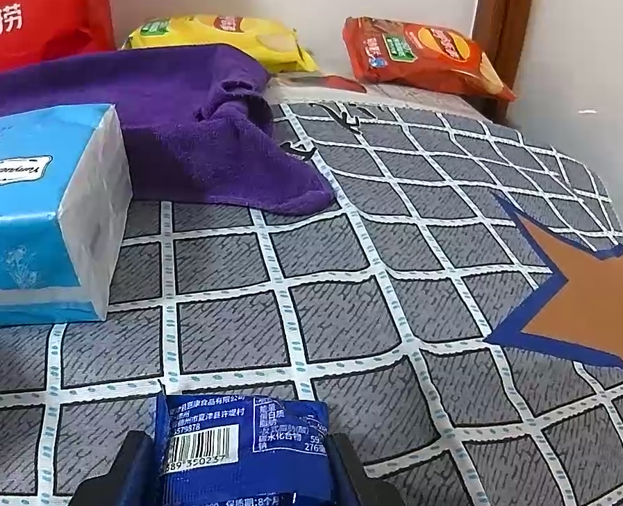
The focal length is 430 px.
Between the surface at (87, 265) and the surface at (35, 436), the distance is 59 millimeters.
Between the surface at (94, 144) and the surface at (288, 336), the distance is 98 millimeters.
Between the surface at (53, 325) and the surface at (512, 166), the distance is 315 millimeters.
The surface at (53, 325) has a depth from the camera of 134 millimeters.
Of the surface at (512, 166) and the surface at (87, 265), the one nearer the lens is the surface at (87, 265).
